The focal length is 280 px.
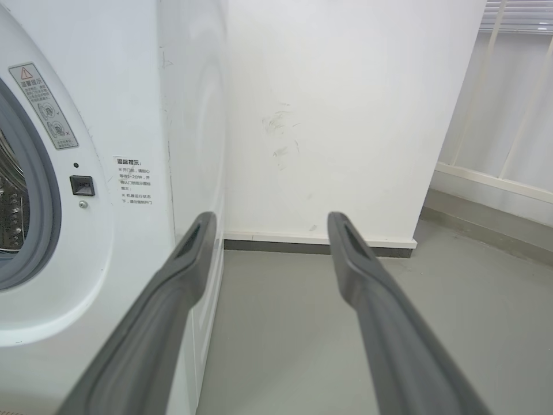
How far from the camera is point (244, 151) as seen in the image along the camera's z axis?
88.3 centimetres

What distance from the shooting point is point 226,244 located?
1.024 m

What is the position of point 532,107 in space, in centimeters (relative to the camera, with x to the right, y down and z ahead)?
(107.1, -41.8, 117.8)

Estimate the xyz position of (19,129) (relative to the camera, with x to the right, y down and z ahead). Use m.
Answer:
(-0.252, -0.077, 0.263)

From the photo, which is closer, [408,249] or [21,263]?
[21,263]

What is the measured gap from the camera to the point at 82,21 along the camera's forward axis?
0.699 ft

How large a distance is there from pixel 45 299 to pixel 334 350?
598mm

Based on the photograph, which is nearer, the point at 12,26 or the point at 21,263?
the point at 12,26

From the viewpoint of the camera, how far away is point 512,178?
1.313 m

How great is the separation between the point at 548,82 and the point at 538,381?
1.159 m

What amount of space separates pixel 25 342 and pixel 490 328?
3.400 feet

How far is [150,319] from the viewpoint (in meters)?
0.068

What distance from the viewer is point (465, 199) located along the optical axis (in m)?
1.488

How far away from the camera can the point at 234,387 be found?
0.591 metres

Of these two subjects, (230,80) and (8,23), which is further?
(230,80)

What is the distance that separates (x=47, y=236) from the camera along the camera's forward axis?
31.8 centimetres

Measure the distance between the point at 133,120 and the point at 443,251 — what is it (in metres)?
1.204

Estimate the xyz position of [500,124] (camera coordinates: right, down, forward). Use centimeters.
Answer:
(101.7, -37.8, 128.8)

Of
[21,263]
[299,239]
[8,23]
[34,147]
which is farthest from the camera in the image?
[299,239]

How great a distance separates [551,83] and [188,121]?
1.522 meters

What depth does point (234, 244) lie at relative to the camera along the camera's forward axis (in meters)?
1.026

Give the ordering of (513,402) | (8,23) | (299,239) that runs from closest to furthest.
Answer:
(8,23) → (513,402) → (299,239)

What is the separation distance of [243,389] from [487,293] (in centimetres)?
82.4
